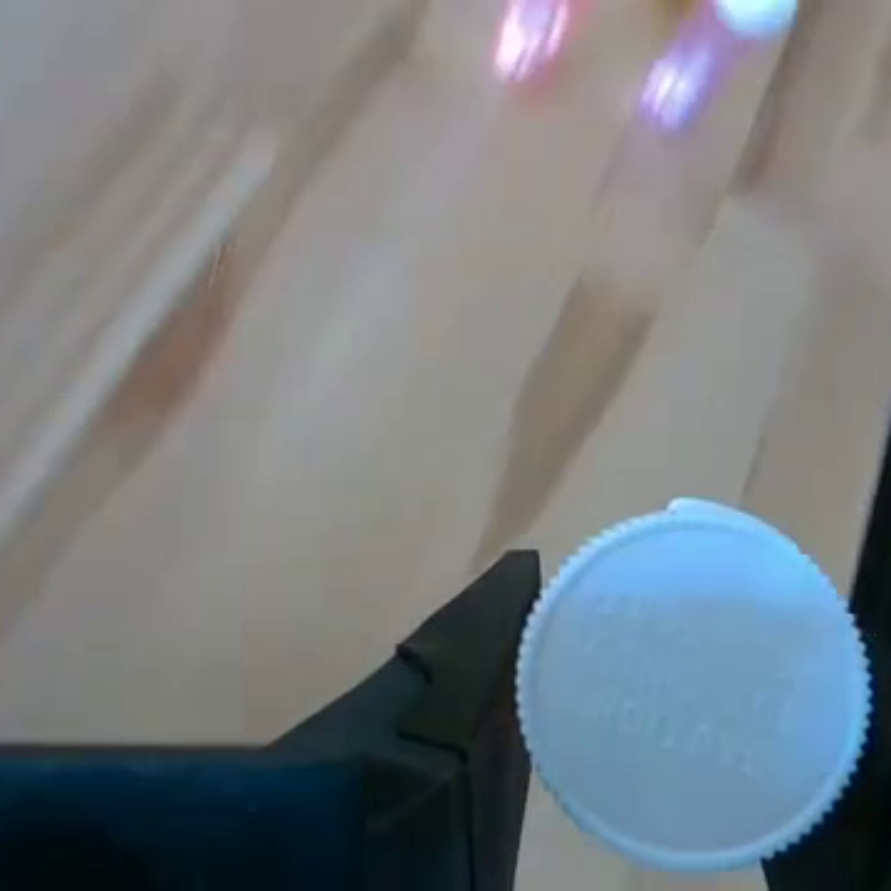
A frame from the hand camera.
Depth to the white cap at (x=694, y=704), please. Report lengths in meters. 0.062 m.
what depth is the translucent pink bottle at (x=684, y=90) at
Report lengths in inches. 12.0 in.
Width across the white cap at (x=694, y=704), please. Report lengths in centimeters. 2.7 cm.
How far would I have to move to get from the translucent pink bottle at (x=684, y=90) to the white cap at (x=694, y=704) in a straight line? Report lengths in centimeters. 29.2 cm.
